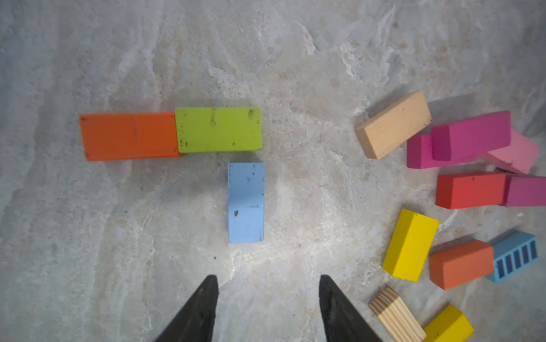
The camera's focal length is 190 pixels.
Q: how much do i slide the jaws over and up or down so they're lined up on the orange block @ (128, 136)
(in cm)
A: Jog 9.7 cm to the left and 5.0 cm up.
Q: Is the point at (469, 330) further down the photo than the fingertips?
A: Yes.
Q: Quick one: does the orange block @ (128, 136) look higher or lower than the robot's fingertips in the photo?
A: The orange block @ (128, 136) is higher in the photo.
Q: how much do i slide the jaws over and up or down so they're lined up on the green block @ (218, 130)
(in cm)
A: Jog 3.7 cm to the left and 5.2 cm up.
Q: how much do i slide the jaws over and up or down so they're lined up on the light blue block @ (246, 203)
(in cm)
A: Jog 1.7 cm to the left and 0.2 cm up.
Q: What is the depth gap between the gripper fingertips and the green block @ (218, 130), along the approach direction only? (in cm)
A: Looks like 7.6 cm.
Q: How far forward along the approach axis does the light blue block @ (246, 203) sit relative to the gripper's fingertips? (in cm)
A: The light blue block @ (246, 203) is 6.2 cm ahead.
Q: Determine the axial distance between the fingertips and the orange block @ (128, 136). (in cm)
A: It's 6.7 cm.
